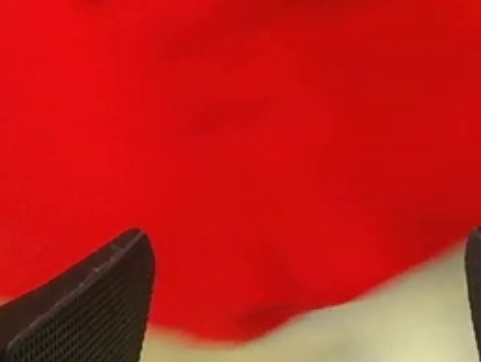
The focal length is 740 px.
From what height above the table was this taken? approx. 24.2 cm
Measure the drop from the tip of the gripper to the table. approx. 10.1 cm
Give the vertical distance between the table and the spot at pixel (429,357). approx. 0.0 cm
